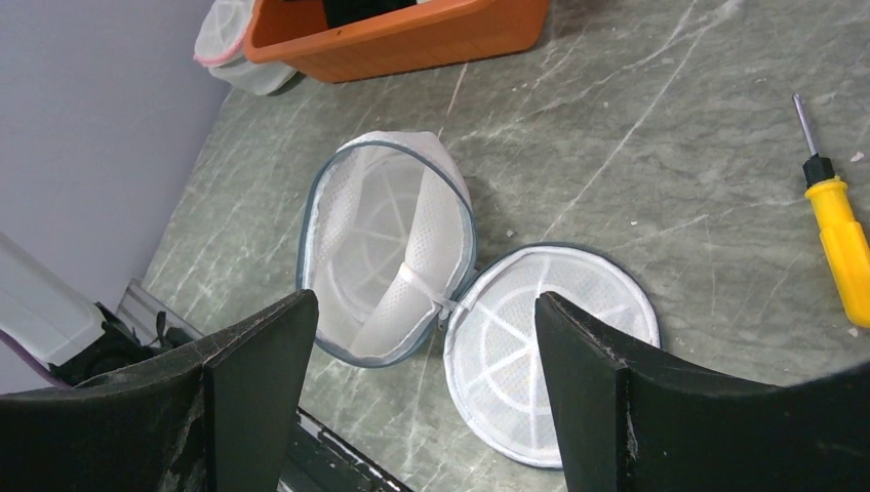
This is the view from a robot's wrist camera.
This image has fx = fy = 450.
tool tip to the white rim fabric located at (493, 369), distance please
A rough figure will do.
=> Close to 20 centimetres.
